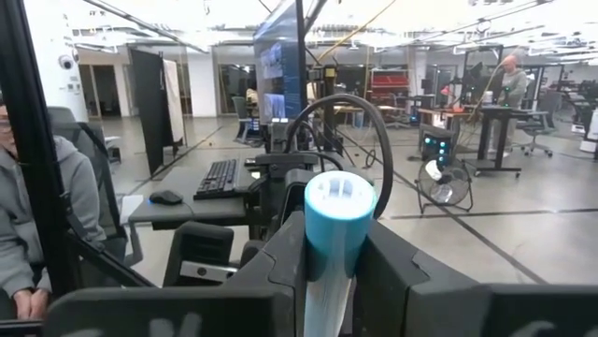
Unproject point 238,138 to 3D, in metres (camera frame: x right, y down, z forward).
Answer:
(-0.972, -0.511, 4.805)

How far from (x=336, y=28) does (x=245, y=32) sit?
1561mm

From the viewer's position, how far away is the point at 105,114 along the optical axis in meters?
5.169

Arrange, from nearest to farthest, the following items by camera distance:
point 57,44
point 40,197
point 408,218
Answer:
point 40,197 < point 408,218 < point 57,44

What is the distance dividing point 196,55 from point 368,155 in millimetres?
3378

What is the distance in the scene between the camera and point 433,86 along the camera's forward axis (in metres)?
5.065

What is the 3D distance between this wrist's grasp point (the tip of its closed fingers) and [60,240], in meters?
0.519

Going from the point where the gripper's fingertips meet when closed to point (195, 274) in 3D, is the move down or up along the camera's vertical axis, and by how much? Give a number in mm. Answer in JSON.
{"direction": "down", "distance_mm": 57}

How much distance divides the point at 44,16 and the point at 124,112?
5.380 feet

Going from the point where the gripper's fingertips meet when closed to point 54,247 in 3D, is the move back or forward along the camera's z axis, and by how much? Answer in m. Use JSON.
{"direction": "forward", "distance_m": 0.348}

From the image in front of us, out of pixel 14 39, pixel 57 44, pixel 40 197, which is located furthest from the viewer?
pixel 57 44

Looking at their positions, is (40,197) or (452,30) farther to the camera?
(452,30)

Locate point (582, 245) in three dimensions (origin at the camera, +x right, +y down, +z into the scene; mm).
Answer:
(2432, 647, 2585)

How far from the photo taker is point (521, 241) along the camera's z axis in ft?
8.684

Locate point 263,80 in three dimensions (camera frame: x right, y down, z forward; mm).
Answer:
(-142, -354, 1188)

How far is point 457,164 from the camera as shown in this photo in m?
3.486

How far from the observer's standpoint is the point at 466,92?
4.712 metres

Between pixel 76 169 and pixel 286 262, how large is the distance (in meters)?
1.337

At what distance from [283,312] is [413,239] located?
9.491 ft

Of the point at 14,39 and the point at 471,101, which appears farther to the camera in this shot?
the point at 471,101

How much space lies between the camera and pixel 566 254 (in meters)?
2.460

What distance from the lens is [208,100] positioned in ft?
17.654

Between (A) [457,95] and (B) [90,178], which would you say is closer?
(B) [90,178]

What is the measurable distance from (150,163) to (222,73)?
7.677 ft

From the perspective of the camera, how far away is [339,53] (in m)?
5.321

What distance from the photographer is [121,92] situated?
5119 mm

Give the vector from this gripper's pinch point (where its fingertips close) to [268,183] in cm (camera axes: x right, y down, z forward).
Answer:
(-4.2, -0.5, 19.9)
